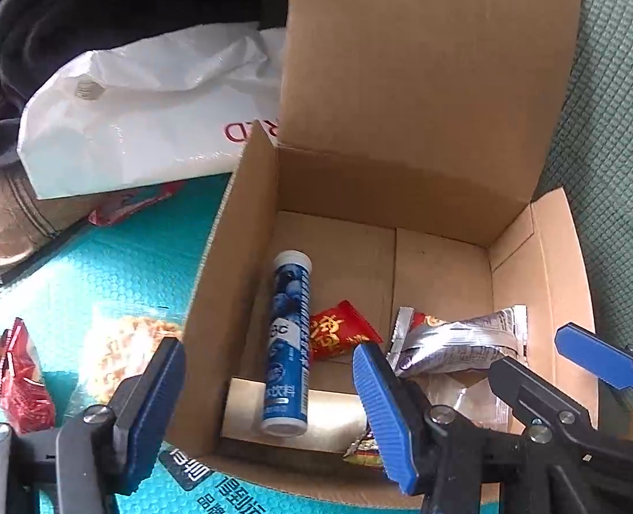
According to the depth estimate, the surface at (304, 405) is 7.9 in from the camera.
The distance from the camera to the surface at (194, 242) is 12.6 in.
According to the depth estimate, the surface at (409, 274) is 12.8 in from the camera.
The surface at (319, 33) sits 8.5 in from the camera.
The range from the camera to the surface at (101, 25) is 8.8 in.
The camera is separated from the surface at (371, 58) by 8.8 in.
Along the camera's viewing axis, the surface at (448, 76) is 8.8 in out.
